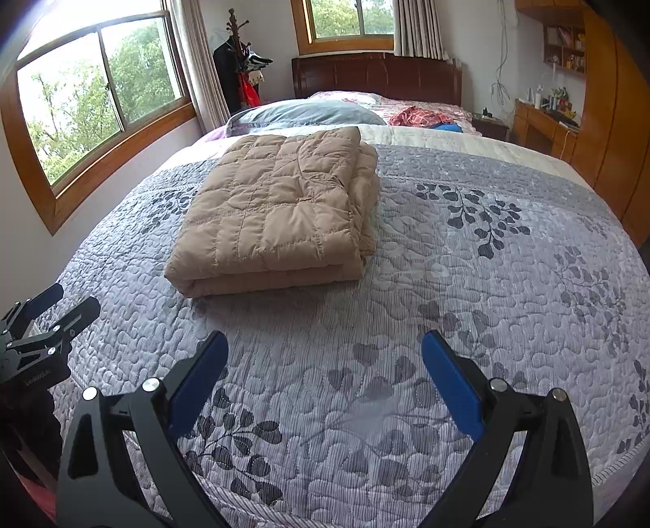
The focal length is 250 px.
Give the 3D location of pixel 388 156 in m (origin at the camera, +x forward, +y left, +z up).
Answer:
(0.513, -0.141, 0.248)

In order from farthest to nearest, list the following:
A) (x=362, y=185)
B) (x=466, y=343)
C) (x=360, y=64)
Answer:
(x=360, y=64) → (x=362, y=185) → (x=466, y=343)

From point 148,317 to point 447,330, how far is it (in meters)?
0.37

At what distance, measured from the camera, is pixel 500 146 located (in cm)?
62.5

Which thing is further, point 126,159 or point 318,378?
point 126,159

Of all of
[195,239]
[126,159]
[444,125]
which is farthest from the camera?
[444,125]

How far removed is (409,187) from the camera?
41.3 centimetres

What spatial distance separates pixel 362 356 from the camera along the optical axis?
0.735ft

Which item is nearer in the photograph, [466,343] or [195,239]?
[466,343]

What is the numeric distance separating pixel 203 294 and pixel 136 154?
1.58 metres

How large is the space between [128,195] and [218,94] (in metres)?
1.55

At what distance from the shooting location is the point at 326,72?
208.1 centimetres

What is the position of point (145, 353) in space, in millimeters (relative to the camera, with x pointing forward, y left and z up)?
(241, 228, -111)

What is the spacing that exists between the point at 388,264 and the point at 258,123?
1107mm

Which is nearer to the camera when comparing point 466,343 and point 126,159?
point 466,343

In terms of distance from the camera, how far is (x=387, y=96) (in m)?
2.13

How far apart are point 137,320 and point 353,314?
0.985ft

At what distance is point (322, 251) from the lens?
0.720 feet

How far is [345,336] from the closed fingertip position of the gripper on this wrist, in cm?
11.7

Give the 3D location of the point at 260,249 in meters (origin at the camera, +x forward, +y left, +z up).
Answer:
(0.226, 0.061, 0.016)

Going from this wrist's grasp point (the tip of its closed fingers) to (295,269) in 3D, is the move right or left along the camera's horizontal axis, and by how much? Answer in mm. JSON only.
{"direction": "left", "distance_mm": 29}

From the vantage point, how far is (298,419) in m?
0.19

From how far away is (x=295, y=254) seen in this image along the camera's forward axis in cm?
22.2

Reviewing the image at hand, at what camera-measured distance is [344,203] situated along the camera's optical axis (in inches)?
9.42

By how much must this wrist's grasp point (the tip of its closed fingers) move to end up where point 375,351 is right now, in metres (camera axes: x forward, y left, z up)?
(0.097, -0.047, -0.044)

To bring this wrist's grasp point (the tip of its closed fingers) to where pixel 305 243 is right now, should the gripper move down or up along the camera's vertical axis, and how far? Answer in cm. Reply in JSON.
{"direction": "up", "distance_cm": 5.7}

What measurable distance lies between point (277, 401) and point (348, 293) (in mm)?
138
